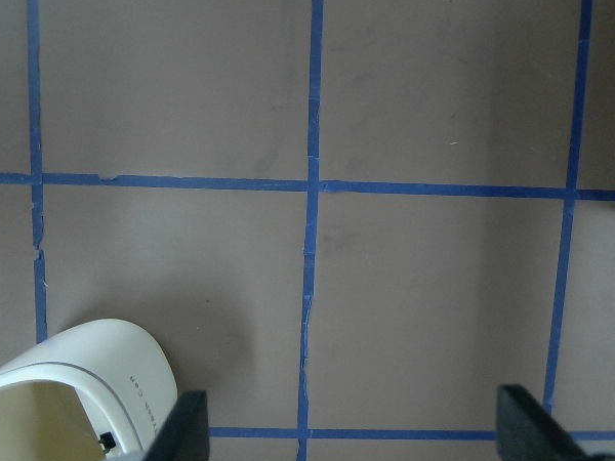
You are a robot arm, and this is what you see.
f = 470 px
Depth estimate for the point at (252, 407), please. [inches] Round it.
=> 18 in.
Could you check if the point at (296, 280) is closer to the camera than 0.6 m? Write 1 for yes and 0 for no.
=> 1
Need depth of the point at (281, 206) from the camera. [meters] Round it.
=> 0.42 m.
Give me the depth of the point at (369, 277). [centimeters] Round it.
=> 43 cm.
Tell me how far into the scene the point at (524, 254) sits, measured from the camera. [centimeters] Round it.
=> 43 cm.
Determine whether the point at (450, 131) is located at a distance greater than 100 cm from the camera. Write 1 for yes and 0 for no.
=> 0
